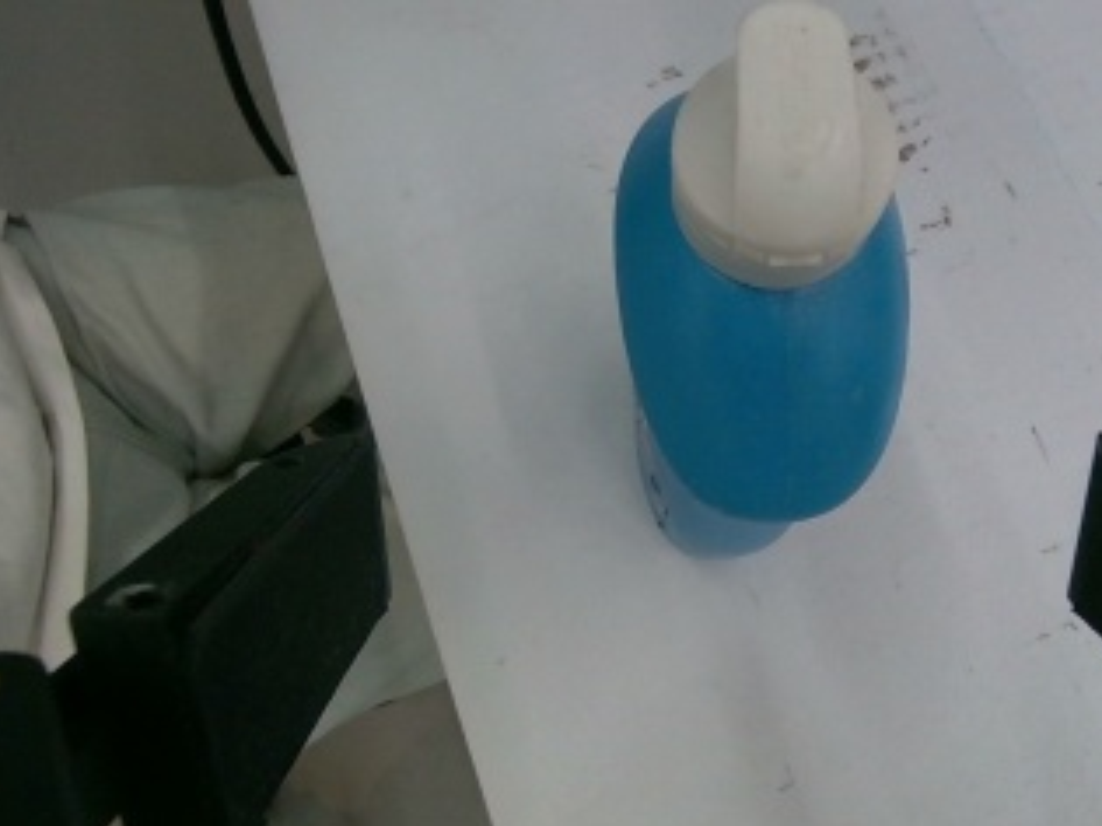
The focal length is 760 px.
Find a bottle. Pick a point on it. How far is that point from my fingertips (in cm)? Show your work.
Where the fingertips would meet: at (716, 463), depth ≈ 11.2 cm
Bottle: at (764, 292), depth ≈ 11.9 cm
Forward = object depth - fingertip depth = 11.9 - 11.2 = 0.7 cm
Right of the fingertips ≈ 0.8 cm
Down from the fingertips ≈ -2.6 cm
Straight-line distance = √(forward² + right² + down²) = √(0.7² + 0.8² + (-2.6)²) = 2.8 cm
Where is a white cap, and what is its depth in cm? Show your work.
Position in the image: (785, 131)
Edge pixels: (708, 256), (852, 67)
Apparent size = √((852 - 708)² + (256 - 67)²) = 238 px
Real size ≈ 3.2 cm
Distance = focal length · real size / apparent size = 760 · 3.2 / 238 = 10.2 cm
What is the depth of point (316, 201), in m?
0.316
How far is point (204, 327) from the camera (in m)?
0.436
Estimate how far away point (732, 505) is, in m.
0.141
